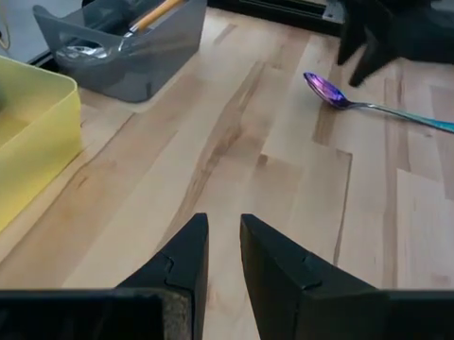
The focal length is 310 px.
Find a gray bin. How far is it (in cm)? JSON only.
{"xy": [128, 76], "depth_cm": 32.5}
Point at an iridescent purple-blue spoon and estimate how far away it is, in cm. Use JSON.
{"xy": [327, 91], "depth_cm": 36.4}
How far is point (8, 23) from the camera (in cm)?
226.5
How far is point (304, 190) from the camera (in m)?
0.28
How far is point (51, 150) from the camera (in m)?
0.25
